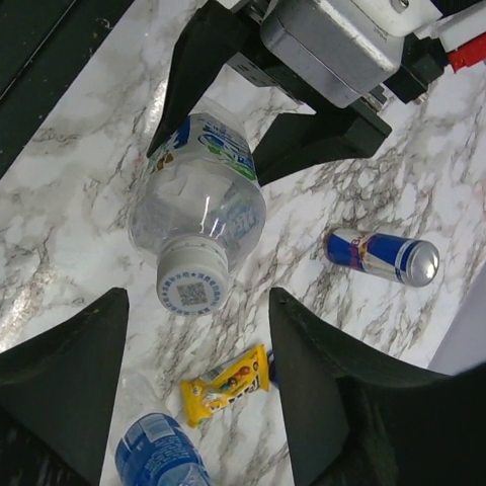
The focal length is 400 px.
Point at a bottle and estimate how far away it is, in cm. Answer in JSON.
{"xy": [155, 455], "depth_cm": 30.7}
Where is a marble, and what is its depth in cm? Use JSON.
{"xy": [45, 247], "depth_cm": 38.2}
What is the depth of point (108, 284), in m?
0.416
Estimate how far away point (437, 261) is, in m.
0.430
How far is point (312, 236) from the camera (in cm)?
52.6
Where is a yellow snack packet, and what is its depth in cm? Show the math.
Location: (243, 375)
Opposite edges: (217, 366), (233, 400)
Size in the image = √((233 - 217)² + (400 - 366)²) = 38 px
Actual size ≈ 4.6 cm
Distance = focal length × actual size / size in the image = 400 × 4.6 / 38 = 48.4 cm
